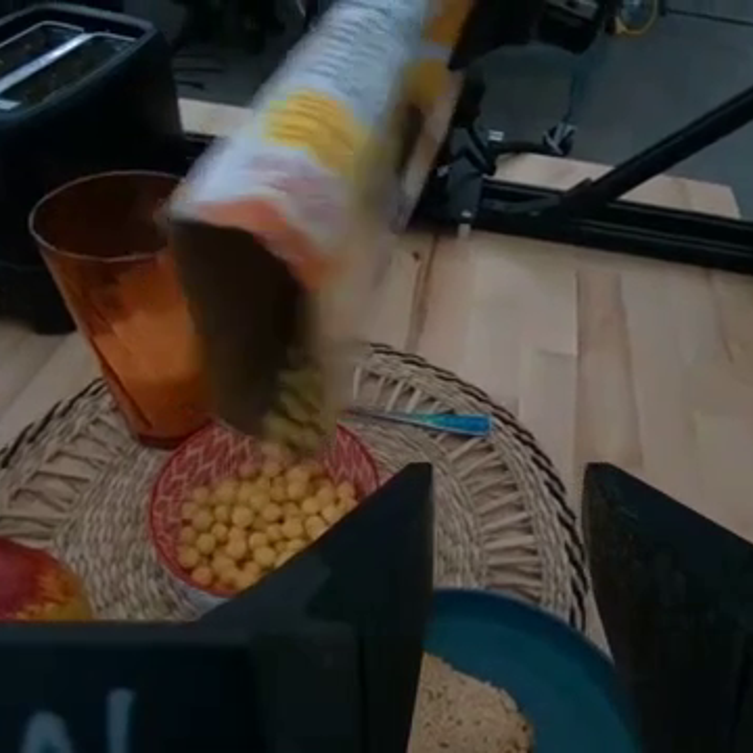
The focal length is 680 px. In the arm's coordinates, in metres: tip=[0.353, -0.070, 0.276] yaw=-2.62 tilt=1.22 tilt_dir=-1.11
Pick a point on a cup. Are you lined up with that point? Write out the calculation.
Cup: pixel (111, 295)
Spot straight below the gripper: below the image
Gap right in the image ~ -0.174 m
Gap up in the image ~ 0.227 m
Image right, in the arm's axes = (cos(yaw), sin(yaw)) = (cos(-2.62), sin(-2.62)) = (-0.867, -0.498)
Image up, in the arm's axes = (-sin(yaw), cos(yaw)) = (0.498, -0.867)
Move = gap right * image right + gap up * image up = -0.174 * (-0.867, -0.498) + 0.227 * (0.498, -0.867) = (0.264, -0.110) m
Goal = tip + move = (0.353, -0.070) + (0.264, -0.110) = (0.617, -0.180) m
Distance to move = sqrt(0.264**2 + (-0.110)**2) = 0.286 m
Lined up (within 0.02 m)? 0.286 >= 0.02, so no
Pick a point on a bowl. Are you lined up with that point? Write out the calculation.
Bowl: pixel (260, 509)
Spot straight below the gripper: below the image
Gap right in the image ~ -0.087 m
Gap up in the image ~ 0.158 m
Image right, in the arm's axes = (cos(yaw), sin(yaw)) = (cos(-2.62), sin(-2.62)) = (-0.867, -0.498)
Image up, in the arm's axes = (-sin(yaw), cos(yaw)) = (0.498, -0.867)
Move = gap right * image right + gap up * image up = -0.087 * (-0.867, -0.498) + 0.158 * (0.498, -0.867) = (0.154, -0.094) m
Goal = tip + move = (0.353, -0.070) + (0.154, -0.094) = (0.507, -0.164) m
Distance to move = sqrt(0.154**2 + (-0.094)**2) = 0.180 m
Lined up (within 0.02 m)? 0.180 >= 0.02, so no
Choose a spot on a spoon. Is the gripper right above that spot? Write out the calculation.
Spoon: pixel (436, 421)
Spot straight below the gripper: below the image
Gap right in the image ~ 0.009 m
Gap up in the image ~ 0.285 m
Image right, in the arm's axes = (cos(yaw), sin(yaw)) = (cos(-2.62), sin(-2.62)) = (-0.867, -0.498)
Image up, in the arm's axes = (-sin(yaw), cos(yaw)) = (0.498, -0.867)
Move = gap right * image right + gap up * image up = 0.009 * (-0.867, -0.498) + 0.285 * (0.498, -0.867) = (0.134, -0.252) m
Goal = tip + move = (0.353, -0.070) + (0.134, -0.252) = (0.487, -0.322) m
Distance to move = sqrt(0.134**2 + (-0.252)**2) = 0.285 m
Lined up (within 0.02 m)? 0.285 >= 0.02, so no
